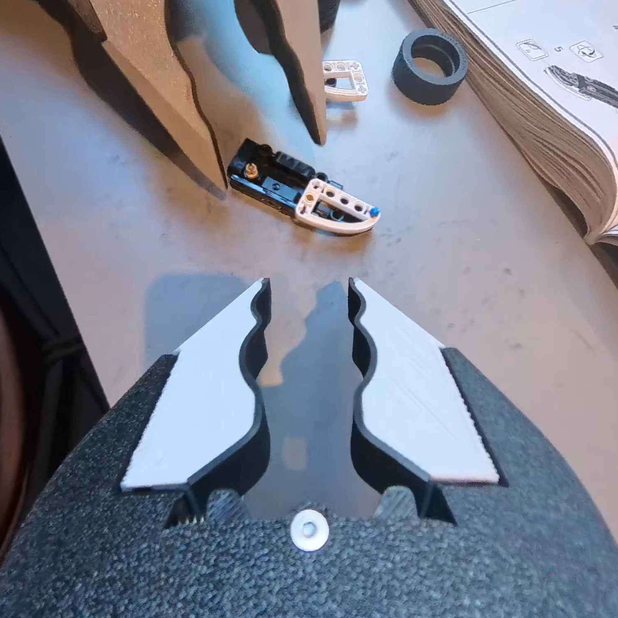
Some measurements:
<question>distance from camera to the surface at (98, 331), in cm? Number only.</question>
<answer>15.0</answer>
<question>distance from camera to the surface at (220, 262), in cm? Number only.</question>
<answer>16.6</answer>
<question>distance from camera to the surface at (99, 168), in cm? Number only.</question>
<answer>16.9</answer>
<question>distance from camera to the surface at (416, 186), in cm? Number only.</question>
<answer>19.3</answer>
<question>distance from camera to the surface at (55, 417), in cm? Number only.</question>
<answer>21.8</answer>
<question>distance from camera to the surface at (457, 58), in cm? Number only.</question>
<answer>20.4</answer>
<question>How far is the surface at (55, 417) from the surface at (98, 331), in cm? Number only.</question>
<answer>11.6</answer>
